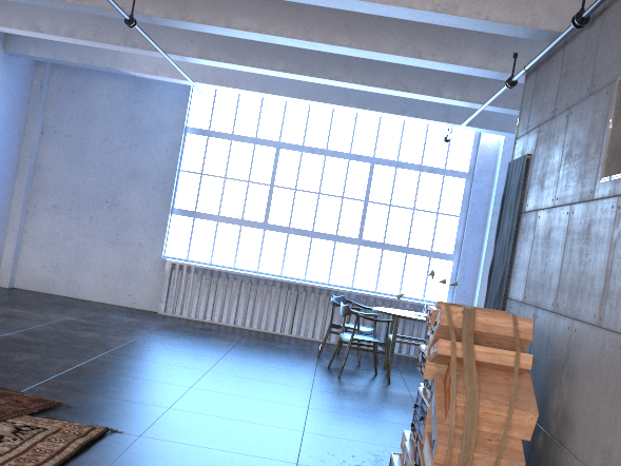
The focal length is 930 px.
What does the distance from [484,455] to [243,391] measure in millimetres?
4352

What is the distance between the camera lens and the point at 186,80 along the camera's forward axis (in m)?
13.2

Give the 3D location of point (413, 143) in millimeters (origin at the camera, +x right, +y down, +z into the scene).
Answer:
(1641, -1417, 14842)

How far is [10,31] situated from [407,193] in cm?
648

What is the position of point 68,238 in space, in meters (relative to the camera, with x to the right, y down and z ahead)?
(-3.87, 0.09, 14.88)

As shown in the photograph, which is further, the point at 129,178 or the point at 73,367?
the point at 129,178

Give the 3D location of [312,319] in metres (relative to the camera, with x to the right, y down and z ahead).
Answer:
(0.03, 1.35, 14.51)

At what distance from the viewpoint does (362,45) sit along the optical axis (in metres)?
9.21

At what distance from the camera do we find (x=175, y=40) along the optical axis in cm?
1127

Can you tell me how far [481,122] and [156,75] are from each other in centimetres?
464

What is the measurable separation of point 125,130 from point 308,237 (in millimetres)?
3377

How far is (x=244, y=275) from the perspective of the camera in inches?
582

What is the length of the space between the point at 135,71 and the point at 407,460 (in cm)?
888

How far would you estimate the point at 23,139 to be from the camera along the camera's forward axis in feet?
48.1

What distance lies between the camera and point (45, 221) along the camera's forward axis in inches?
586

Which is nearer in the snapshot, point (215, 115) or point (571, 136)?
point (571, 136)

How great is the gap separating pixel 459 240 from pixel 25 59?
727 centimetres

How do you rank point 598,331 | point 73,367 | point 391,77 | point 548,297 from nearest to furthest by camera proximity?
point 598,331
point 548,297
point 73,367
point 391,77

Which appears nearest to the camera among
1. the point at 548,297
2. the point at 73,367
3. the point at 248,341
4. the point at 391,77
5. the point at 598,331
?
the point at 598,331

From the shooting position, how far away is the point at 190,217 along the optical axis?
49.0 feet

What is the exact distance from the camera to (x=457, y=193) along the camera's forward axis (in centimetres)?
1481

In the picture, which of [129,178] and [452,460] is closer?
[452,460]

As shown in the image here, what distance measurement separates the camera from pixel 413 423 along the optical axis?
6.59 metres
